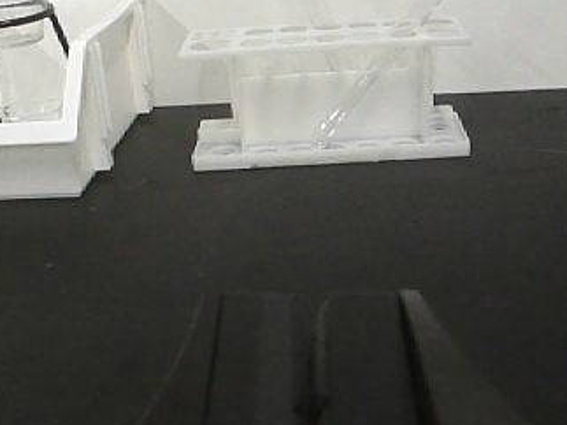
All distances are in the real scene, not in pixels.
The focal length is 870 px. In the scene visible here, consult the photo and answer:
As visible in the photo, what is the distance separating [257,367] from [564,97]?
28.85 inches

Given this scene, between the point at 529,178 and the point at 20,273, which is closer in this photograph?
the point at 20,273

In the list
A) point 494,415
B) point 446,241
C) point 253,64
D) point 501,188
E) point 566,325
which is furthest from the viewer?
point 253,64

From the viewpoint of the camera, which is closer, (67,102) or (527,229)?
(527,229)

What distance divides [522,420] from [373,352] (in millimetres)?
20

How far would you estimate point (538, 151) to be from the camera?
0.667 metres

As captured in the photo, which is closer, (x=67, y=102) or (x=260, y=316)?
(x=260, y=316)

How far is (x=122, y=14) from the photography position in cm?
72.6

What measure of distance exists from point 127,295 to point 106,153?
0.198 metres

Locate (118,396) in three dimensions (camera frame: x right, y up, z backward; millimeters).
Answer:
(-79, -88, -439)

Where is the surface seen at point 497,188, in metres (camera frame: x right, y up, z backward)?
(0.151, 0.017, -0.612)

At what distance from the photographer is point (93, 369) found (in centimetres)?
46.0

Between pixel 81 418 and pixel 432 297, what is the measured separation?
19.6 cm

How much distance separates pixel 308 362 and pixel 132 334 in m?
0.400

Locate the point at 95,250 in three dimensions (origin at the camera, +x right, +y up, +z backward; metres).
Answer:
(-0.122, -0.024, -0.580)

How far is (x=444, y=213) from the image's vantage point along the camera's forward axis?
0.585 metres

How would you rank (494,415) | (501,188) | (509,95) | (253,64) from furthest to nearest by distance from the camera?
(509,95)
(253,64)
(501,188)
(494,415)

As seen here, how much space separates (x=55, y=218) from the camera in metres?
0.630

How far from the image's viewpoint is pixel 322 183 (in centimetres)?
64.5

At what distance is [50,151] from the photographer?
0.636 meters

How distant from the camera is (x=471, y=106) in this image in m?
0.773

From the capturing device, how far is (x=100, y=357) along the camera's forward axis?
0.469 meters

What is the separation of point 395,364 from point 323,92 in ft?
1.925
